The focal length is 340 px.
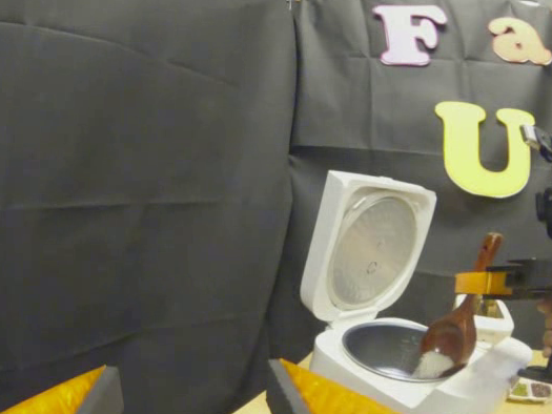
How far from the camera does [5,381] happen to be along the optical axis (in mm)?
456

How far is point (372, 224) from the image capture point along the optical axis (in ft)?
1.681

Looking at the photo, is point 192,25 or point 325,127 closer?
point 192,25

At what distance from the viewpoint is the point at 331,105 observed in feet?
3.988

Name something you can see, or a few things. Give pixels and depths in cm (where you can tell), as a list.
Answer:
- wooden spoon (452,334)
- rice cooker (391,334): 55.1 cm

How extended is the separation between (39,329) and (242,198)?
72.8 cm

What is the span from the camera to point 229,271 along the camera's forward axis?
1.036 metres

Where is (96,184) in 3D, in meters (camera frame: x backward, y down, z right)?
(-0.646, -0.060, -0.383)

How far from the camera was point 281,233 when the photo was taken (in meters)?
1.245

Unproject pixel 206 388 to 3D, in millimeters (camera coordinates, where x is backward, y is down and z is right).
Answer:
(-998, 718, -207)

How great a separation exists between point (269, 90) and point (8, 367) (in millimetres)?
1235

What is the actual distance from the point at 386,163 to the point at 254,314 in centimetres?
75.6

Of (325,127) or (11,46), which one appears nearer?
(11,46)

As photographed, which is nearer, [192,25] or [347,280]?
[347,280]

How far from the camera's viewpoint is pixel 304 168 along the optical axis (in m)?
1.239

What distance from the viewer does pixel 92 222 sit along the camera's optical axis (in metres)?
0.643

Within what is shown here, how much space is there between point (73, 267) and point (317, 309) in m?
0.508

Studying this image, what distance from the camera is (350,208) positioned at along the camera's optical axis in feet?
1.542
